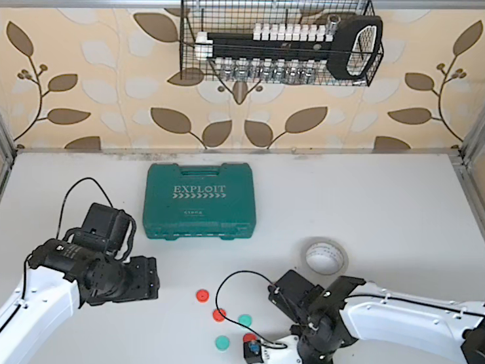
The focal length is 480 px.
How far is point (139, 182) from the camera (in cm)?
112.0
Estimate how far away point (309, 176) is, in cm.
116.5
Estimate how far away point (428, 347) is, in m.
0.546
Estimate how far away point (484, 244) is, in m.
1.055
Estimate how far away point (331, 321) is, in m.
0.654
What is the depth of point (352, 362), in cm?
89.2
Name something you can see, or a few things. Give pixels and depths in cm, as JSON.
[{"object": "green plastic tool case", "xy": [219, 202], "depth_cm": 107.5}]
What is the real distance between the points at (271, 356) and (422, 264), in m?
0.411
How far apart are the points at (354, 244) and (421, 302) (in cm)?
46.3
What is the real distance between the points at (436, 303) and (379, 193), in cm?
64.7
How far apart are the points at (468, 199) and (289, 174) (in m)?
0.425
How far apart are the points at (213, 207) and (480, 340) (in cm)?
66.2
